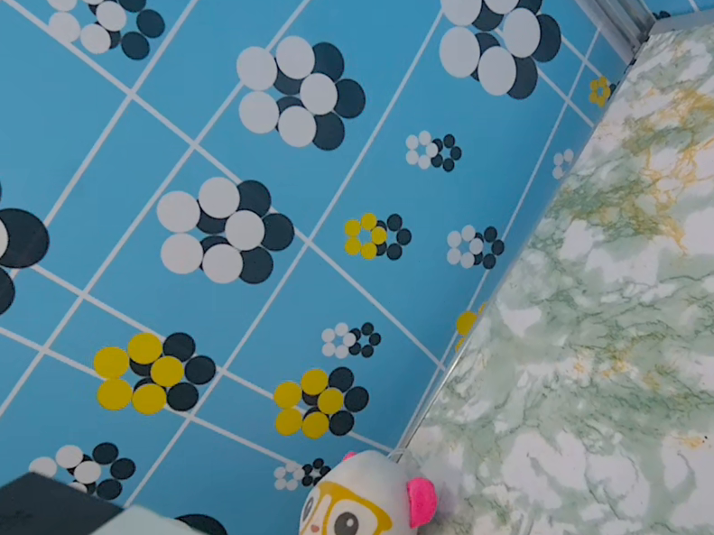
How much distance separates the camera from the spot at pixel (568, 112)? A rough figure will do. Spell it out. sixty-six centimetres
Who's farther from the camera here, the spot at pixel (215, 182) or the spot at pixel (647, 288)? the spot at pixel (215, 182)
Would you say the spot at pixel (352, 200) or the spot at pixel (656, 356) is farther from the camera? the spot at pixel (352, 200)
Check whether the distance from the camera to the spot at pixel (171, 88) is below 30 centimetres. no
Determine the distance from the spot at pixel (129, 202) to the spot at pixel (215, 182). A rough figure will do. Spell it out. seven centimetres
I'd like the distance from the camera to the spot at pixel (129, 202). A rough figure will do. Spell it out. fifty-five centimetres
